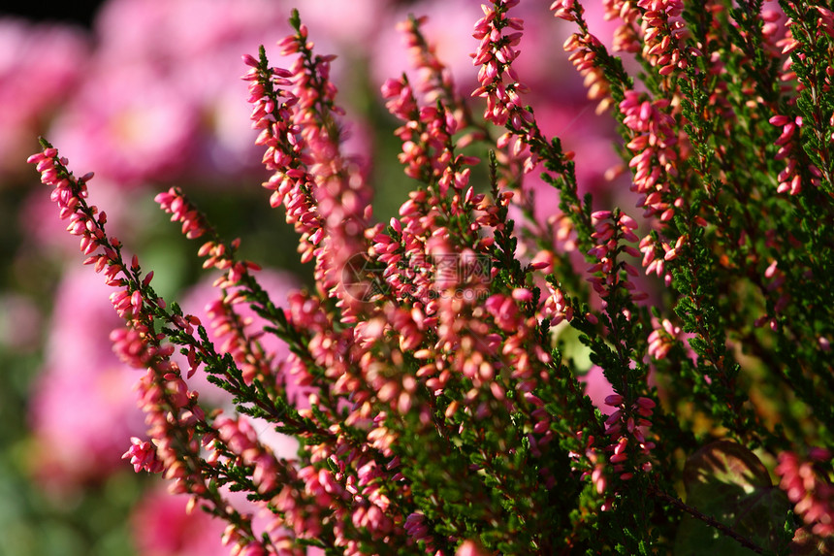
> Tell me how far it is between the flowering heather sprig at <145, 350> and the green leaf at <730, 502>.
roughly 15.4 cm
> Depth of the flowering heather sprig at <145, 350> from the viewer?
roughly 30.3 cm
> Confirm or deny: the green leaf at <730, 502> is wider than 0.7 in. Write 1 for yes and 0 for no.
1
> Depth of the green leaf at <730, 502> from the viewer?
roughly 30.8 cm
